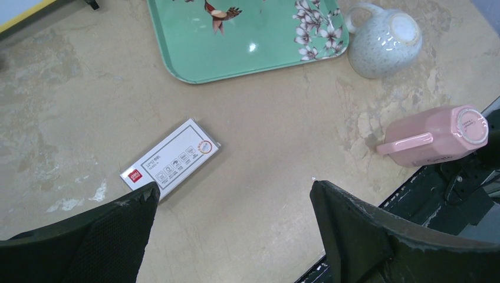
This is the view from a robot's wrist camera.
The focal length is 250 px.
Query: For the gripper to line itself up with the pale speckled mug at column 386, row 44, does it need to move left or right?
a. right b. left
Result: a
Query: Could the fingertips reach the green plastic tray at column 228, row 38 by traveling at most 16 centimetres in a straight line?
a. Yes b. No
Result: b
Query: What horizontal direction, left or right, takes the pale speckled mug to the small white box at column 183, row 151 in this picture?
a. left b. right
Result: a
Query: In the image, is the green plastic tray at column 228, row 38 down or up with respect to the small white box at column 183, row 151?
a. down b. up
Result: b
Query: in the photo, does the pale speckled mug have to go down or up to get to the small white box at column 183, row 151?
a. down b. up
Result: a
